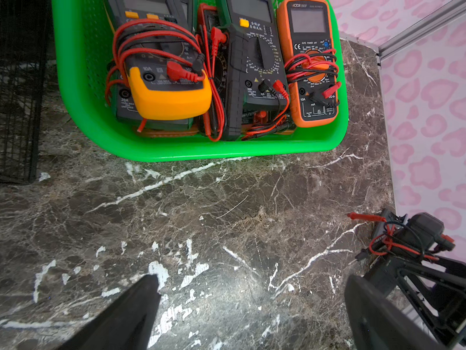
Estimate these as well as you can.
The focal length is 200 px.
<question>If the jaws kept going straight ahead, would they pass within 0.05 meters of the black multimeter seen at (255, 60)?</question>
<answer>no</answer>
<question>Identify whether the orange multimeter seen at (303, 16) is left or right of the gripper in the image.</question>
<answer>right</answer>
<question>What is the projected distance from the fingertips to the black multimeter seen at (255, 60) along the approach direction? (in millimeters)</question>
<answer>236 millimeters</answer>
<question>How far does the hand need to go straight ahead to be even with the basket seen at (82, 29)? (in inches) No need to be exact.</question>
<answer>6 inches</answer>
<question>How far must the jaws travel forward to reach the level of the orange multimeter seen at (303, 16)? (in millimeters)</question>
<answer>293 millimeters</answer>
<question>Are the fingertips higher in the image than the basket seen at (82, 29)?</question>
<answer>no</answer>
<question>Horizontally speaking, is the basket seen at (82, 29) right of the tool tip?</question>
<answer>no</answer>
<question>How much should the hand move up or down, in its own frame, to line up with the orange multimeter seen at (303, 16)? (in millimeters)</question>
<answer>up by 152 millimeters</answer>
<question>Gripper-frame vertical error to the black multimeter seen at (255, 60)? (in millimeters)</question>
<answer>up by 97 millimeters</answer>
